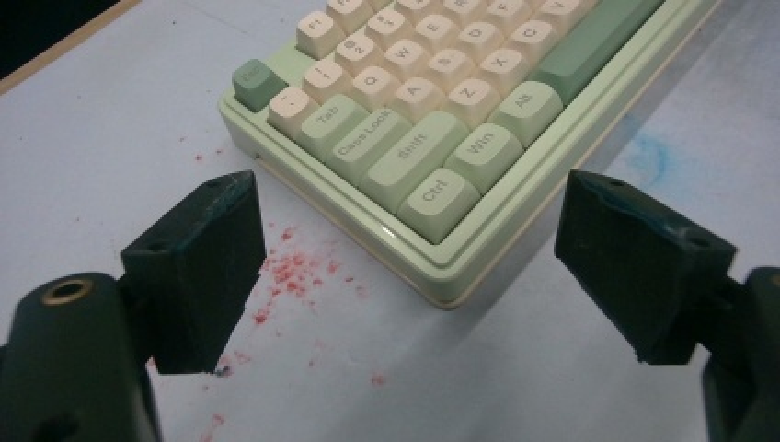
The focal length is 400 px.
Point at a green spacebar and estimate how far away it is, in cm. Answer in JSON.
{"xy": [569, 67], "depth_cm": 14.0}
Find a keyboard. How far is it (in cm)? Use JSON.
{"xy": [425, 109], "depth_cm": 14.9}
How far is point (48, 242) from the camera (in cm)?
20.6
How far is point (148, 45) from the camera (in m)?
0.30
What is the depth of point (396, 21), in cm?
17.2
